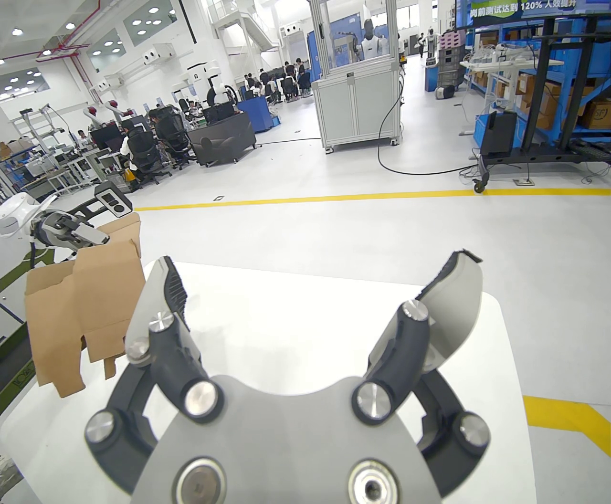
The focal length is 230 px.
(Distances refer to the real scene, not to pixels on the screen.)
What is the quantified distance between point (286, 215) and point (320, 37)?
2299mm

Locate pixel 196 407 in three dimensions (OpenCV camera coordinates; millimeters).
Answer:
(-25, 41, 52)

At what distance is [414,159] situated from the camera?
2373 millimetres

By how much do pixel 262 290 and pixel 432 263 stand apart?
3.587 feet

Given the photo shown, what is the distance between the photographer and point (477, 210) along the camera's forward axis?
1.522 metres

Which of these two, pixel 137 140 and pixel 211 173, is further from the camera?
pixel 211 173

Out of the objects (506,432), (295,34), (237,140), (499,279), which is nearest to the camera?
(506,432)

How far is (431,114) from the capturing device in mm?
3436

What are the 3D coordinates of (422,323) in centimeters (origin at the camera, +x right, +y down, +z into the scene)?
(3.9, 2.7, 7.1)

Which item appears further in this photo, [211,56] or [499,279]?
[211,56]

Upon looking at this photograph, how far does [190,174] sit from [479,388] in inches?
160.01

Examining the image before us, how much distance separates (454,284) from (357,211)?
1847 mm

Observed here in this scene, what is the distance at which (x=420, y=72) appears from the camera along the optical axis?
525.5cm

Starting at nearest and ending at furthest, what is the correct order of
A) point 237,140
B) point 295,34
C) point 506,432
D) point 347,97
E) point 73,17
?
1. point 506,432
2. point 347,97
3. point 237,140
4. point 73,17
5. point 295,34

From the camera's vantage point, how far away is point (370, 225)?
167.6 centimetres

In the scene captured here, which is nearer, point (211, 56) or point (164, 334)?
point (164, 334)

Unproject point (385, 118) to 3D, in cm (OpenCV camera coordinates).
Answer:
(98.9, -138.3, 260.1)

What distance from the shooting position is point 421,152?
8.096 feet

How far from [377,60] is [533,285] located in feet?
8.643

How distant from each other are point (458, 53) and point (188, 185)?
16.690 feet

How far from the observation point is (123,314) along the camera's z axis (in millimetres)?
281

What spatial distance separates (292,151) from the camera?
11.393 feet

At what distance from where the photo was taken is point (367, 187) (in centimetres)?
212.9
